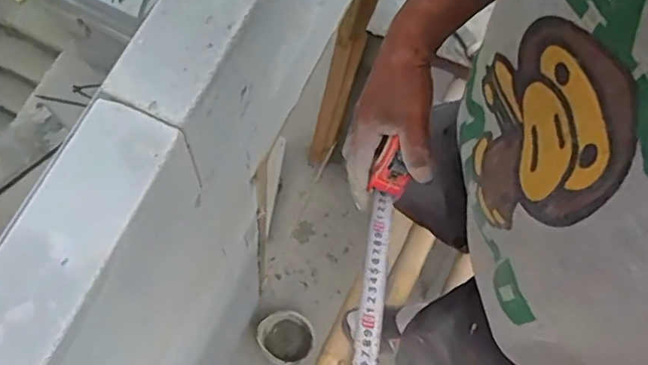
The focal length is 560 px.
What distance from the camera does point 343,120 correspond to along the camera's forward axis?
2693 millimetres

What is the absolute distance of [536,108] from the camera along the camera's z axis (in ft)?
1.082

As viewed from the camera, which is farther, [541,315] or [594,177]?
[541,315]

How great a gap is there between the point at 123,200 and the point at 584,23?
1.410 ft

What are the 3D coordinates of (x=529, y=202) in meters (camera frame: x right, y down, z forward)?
(0.112, 0.011, 0.319)

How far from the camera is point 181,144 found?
582mm

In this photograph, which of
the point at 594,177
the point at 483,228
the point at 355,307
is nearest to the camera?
the point at 594,177

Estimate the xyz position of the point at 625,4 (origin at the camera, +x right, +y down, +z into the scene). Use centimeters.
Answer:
(11.8, -7.0, 23.3)

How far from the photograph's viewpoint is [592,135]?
0.280 meters

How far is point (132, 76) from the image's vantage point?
0.571 meters

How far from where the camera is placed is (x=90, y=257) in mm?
516

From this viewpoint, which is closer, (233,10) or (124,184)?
(124,184)

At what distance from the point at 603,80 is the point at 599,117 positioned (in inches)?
0.70

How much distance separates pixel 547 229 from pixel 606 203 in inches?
1.94

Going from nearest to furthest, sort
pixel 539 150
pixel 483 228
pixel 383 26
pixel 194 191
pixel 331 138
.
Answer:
1. pixel 539 150
2. pixel 483 228
3. pixel 194 191
4. pixel 383 26
5. pixel 331 138

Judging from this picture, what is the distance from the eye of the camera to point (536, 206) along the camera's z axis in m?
0.312

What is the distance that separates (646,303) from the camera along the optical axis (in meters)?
0.252

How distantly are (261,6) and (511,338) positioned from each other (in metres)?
0.440

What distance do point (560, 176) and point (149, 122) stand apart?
0.403 metres

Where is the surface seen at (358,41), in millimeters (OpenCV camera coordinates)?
(119, -506, 2030)

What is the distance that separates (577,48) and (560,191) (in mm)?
70

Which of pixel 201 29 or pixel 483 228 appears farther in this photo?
pixel 201 29

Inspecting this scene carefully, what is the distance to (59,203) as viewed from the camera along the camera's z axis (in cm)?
52.7
